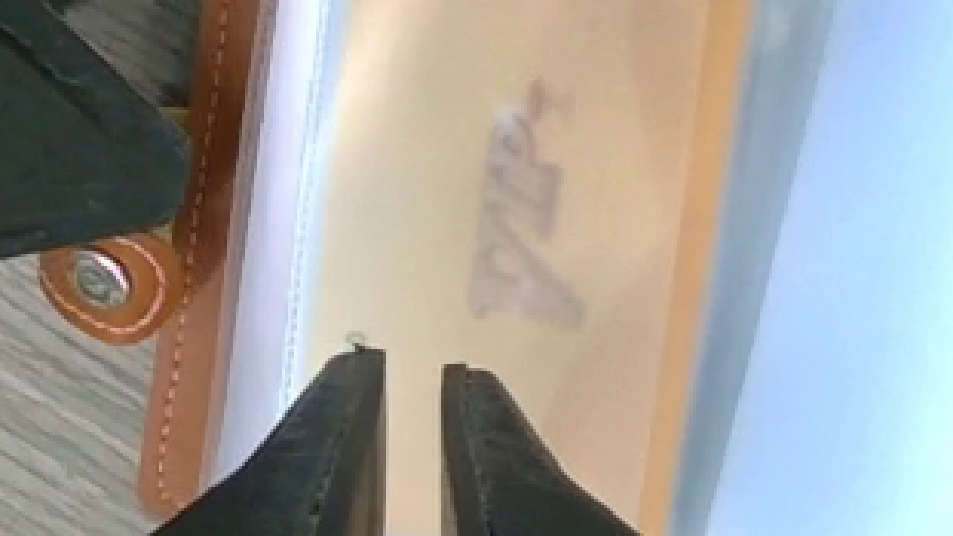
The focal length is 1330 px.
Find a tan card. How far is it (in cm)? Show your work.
Position in the image: (531, 81)
Opposite edges: (314, 232), (703, 281)
Size in the image = √((703 - 314)² + (281 - 232)²) = 392 px
Real size ≈ 5.6 cm
Depth = focal length × real size / size in the image = 1330 × 5.6 / 392 = 19.0 cm
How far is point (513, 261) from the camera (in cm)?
18.9
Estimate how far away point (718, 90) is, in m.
0.182
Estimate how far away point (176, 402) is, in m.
0.209
